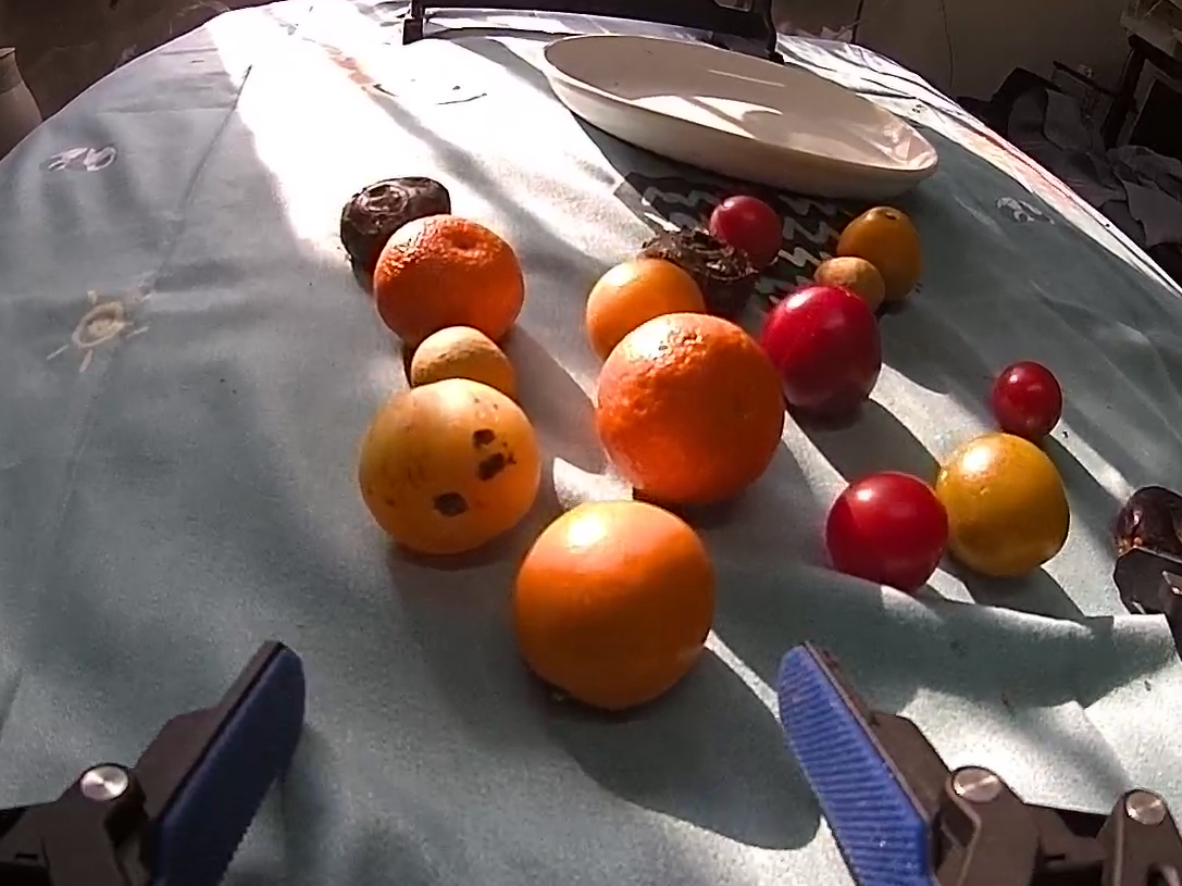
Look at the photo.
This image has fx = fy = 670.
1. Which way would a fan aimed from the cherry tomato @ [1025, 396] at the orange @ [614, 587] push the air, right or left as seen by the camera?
left
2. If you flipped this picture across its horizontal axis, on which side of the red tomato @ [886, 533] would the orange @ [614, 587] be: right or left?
left
